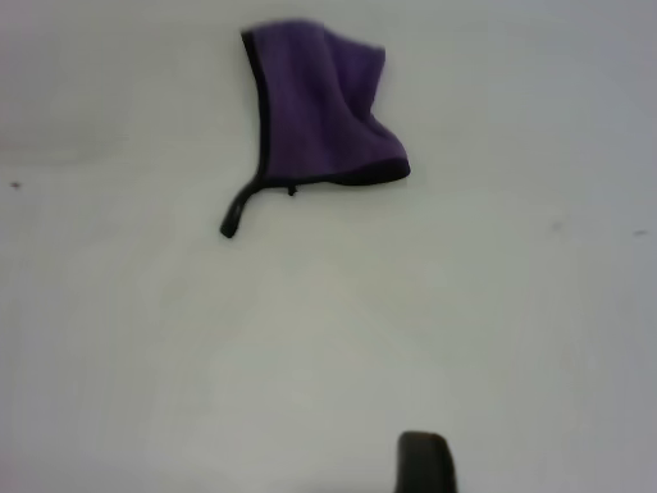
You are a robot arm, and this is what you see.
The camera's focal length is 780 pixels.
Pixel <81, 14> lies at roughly 57.9 centimetres from the camera.
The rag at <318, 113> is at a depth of 54.9 centimetres.
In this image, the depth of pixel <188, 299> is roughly 51.3 centimetres.
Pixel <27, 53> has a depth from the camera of 56.5 centimetres.
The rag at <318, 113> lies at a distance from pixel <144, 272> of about 16.3 centimetres.
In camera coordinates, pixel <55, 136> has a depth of 54.4 centimetres.
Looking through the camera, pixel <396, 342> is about 51.3 centimetres away.
